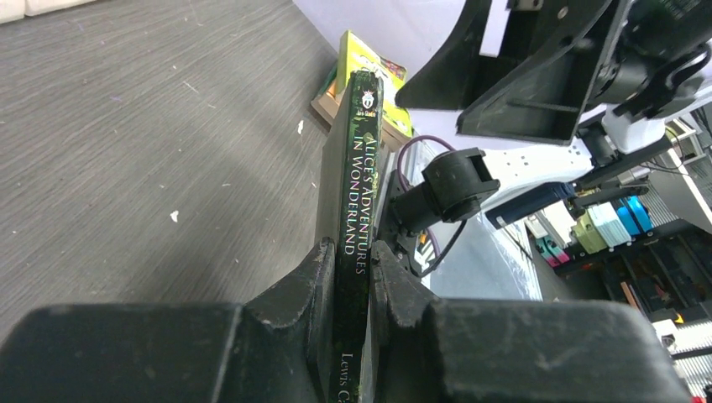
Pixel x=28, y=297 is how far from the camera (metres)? About 0.203 metres.
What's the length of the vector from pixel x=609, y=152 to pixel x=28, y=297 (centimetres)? About 65.9 centimetres.
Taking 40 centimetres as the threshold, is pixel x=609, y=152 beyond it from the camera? Yes.
